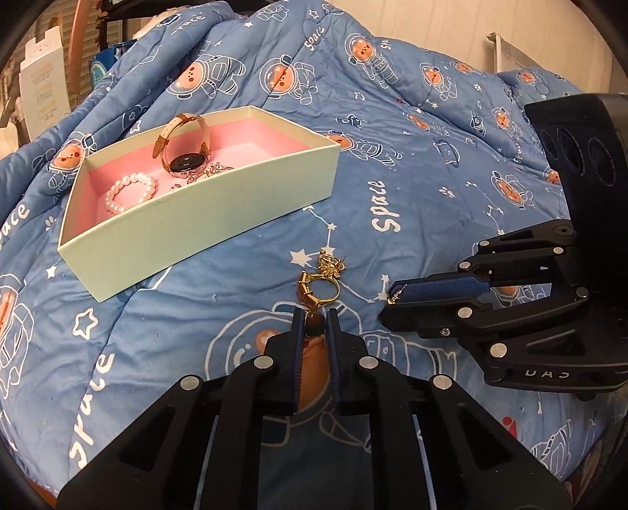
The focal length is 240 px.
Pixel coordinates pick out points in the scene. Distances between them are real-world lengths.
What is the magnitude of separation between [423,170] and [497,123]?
468 mm

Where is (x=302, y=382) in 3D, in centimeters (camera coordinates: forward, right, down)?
(9.8, -0.5, 5.8)

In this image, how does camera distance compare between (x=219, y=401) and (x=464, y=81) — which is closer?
(x=219, y=401)

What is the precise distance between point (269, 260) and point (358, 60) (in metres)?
0.447

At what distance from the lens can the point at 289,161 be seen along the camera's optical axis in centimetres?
14.5

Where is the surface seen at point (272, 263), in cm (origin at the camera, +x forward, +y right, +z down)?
(14.7, -2.5, 0.6)

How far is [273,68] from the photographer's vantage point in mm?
290

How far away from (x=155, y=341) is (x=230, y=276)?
58 mm

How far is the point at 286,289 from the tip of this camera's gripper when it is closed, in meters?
0.021

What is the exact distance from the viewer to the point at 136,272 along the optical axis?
0.377 ft

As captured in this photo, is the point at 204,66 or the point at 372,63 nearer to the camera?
the point at 204,66

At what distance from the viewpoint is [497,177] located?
0.986ft

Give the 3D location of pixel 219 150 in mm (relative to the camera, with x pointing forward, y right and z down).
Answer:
(246, -108, -120)

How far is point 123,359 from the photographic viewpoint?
0.285ft

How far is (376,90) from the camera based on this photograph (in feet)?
1.305

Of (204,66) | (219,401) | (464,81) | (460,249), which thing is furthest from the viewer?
(464,81)

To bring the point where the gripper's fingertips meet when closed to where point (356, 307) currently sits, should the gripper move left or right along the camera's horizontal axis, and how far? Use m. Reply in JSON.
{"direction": "right", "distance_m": 0.024}

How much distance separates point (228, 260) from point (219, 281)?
16mm

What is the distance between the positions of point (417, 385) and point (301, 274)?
0.301 feet

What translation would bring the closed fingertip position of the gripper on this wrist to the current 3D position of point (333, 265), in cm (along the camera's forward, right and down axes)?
(1.9, 1.3, -2.7)

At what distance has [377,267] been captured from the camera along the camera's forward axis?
0.504 feet

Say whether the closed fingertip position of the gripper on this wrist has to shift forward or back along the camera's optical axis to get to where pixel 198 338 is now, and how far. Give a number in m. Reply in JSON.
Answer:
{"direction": "back", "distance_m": 0.025}

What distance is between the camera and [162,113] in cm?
23.6

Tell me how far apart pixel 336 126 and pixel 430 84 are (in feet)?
0.989

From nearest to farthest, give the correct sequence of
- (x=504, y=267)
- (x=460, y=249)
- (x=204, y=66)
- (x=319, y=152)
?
(x=504, y=267) < (x=319, y=152) < (x=460, y=249) < (x=204, y=66)

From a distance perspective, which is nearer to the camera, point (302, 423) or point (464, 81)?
point (302, 423)

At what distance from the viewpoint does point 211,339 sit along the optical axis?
10.7 centimetres
